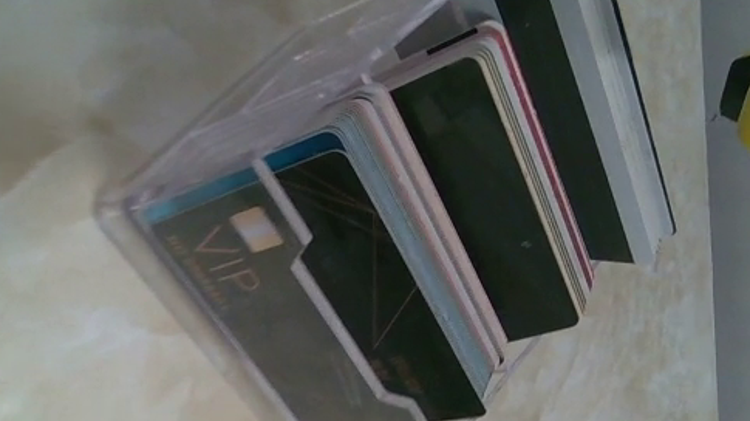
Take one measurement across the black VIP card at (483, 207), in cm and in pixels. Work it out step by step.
Actual size ≈ 1.9 cm
Edge pixels: (454, 221), (528, 186)
Size in pixels = √((528 − 454)² + (221 − 186)²) = 82 px
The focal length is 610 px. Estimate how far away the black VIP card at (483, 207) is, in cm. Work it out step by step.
Distance from the camera = focal length × actual size ÷ size in pixels = 610 × 1.9 ÷ 82 = 14.1 cm
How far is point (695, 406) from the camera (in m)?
0.456
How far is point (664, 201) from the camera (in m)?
0.164
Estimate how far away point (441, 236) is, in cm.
14.4
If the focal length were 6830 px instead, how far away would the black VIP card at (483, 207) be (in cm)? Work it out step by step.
Distance from the camera = focal length × actual size ÷ size in pixels = 6830 × 1.9 ÷ 82 = 158.3 cm
